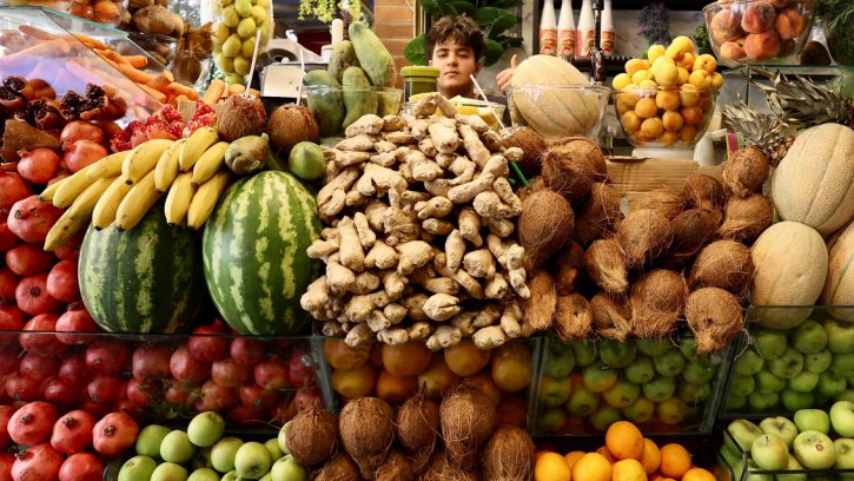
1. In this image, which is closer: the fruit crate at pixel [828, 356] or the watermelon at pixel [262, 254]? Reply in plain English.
It's the watermelon.
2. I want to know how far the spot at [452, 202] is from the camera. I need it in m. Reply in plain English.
Close to 1.29 metres.
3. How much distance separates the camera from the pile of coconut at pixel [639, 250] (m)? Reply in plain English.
That's 1.37 metres.
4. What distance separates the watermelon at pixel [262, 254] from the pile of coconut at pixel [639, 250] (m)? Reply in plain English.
My estimate is 0.67 metres.
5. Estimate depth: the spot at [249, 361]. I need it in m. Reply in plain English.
Roughly 1.36 metres from the viewpoint.
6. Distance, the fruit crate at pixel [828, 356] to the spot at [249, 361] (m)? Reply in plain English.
That's roughly 1.12 metres.
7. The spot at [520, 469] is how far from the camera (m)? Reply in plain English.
Around 1.30 metres.
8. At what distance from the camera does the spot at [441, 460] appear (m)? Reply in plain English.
That's 1.32 metres.
